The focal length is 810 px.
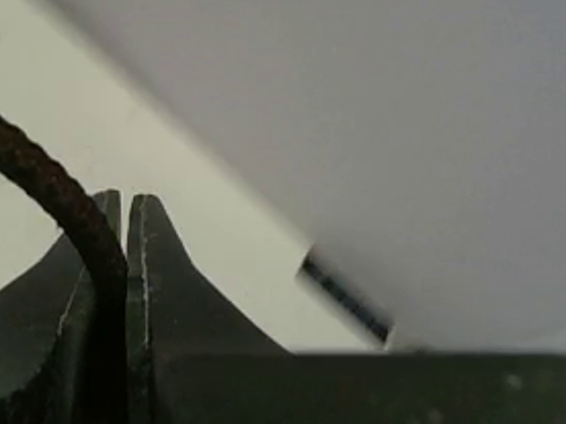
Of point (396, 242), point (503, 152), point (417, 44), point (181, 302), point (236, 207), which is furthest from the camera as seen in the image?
point (396, 242)

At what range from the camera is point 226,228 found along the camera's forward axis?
2.210 ft

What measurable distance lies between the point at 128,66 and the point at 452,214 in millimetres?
300

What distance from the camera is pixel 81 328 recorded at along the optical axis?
0.086 m

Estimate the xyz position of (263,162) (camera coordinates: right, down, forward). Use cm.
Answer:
(-1.9, -4.5, 72.8)

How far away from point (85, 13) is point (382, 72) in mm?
253

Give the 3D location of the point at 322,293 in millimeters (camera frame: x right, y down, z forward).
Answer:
(32, 69, 715)

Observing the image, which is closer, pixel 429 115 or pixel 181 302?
pixel 181 302

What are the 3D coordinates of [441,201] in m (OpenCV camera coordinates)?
(0.130, -0.010, 0.702)

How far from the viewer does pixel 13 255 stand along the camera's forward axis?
545 mm

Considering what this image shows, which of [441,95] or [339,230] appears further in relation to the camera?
[339,230]

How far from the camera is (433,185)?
0.692 m

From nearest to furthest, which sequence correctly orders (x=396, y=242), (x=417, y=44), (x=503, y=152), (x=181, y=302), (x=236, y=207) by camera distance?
(x=181, y=302)
(x=417, y=44)
(x=503, y=152)
(x=236, y=207)
(x=396, y=242)

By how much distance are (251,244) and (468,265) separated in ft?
0.643

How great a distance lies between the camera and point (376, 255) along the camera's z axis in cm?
77.5

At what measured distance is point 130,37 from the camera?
2.237 feet

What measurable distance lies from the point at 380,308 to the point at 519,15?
0.307 meters

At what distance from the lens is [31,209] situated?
1.856 feet

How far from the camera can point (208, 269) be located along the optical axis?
64.7 cm

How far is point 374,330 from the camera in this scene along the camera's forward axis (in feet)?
2.442

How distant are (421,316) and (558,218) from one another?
0.588 ft

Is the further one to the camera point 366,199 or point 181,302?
point 366,199

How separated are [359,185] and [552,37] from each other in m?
0.217
